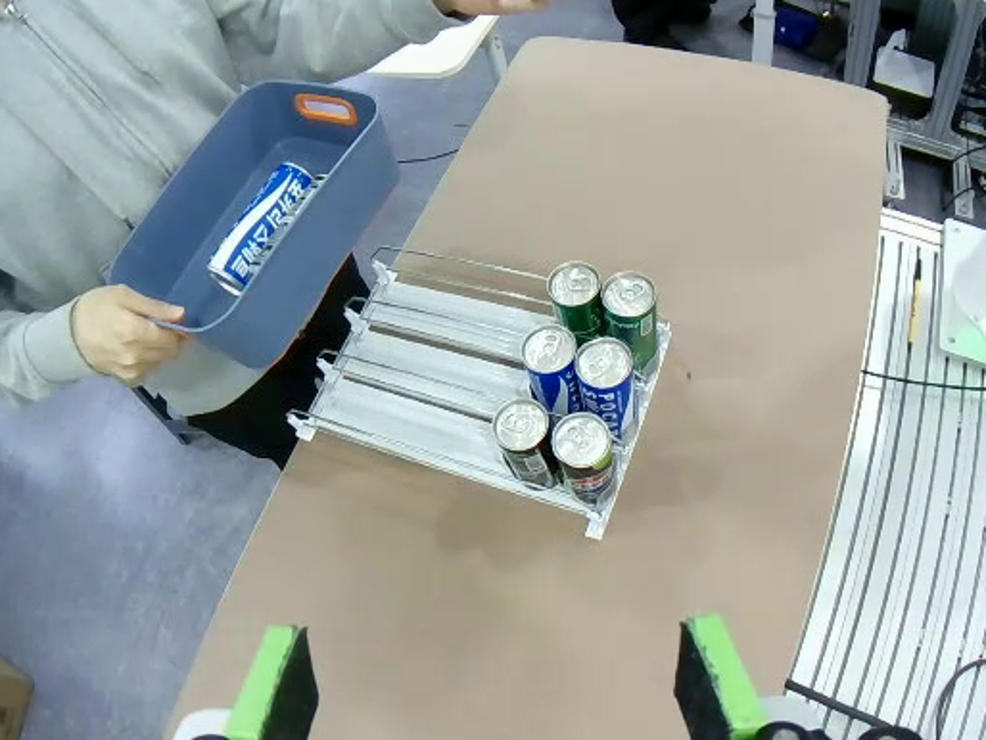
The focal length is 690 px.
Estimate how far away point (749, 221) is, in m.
0.805
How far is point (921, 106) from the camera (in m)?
1.663
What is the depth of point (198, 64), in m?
0.624
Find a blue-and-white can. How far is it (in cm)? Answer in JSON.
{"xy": [254, 236], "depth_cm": 64.0}
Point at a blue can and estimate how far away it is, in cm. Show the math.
Location: (603, 361)
Opposite edges: (581, 391), (633, 387)
Size in pixels = √((633 - 581)² + (391 - 387)²) = 52 px
True size ≈ 4.7 cm
Depth = focal length × true size / size in pixels = 690 × 4.7 / 52 = 62.4 cm
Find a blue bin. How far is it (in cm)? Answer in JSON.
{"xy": [323, 127], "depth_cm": 68.5}
